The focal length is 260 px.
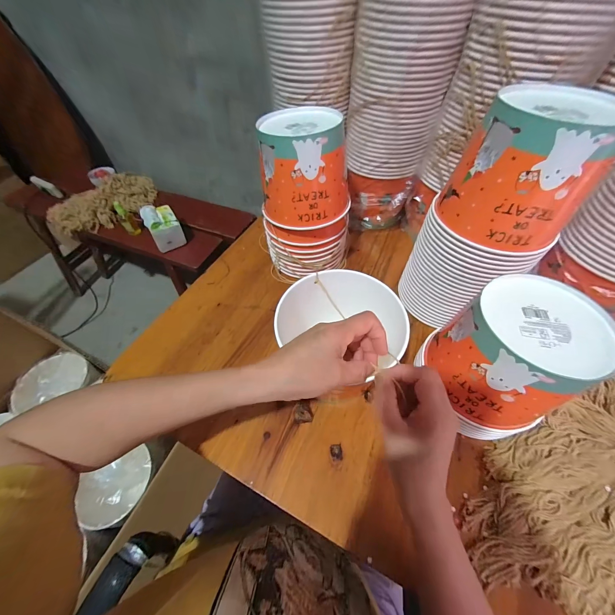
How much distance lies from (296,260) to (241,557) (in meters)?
0.416

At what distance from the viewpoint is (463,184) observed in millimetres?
322

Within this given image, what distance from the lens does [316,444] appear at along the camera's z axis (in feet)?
1.182

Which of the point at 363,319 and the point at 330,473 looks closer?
the point at 363,319

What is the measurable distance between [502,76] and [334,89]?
25.3cm

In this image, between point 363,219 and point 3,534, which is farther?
point 363,219

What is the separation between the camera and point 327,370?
0.752 ft

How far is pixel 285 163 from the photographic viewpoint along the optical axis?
0.376m

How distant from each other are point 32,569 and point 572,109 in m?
0.604

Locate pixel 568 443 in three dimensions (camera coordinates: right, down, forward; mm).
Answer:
(330, 172, 328)

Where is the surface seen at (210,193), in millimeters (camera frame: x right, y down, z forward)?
(-435, -509, 1159)

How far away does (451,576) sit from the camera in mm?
216

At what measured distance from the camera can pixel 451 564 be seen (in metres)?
0.218

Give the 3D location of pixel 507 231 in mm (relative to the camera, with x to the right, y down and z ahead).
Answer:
(238, -90, 309)

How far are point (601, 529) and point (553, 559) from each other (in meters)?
0.067

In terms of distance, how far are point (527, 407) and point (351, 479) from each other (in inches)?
8.70

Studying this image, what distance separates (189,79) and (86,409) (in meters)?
1.115

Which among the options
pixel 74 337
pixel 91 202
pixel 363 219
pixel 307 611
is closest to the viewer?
pixel 307 611

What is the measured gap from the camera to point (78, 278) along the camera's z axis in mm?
1299

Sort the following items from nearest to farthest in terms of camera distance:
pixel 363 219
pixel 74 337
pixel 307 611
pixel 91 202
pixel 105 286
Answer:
pixel 307 611 → pixel 363 219 → pixel 91 202 → pixel 74 337 → pixel 105 286

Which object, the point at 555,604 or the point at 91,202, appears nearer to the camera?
the point at 555,604

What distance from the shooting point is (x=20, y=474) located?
0.186 m

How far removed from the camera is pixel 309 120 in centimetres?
39.8
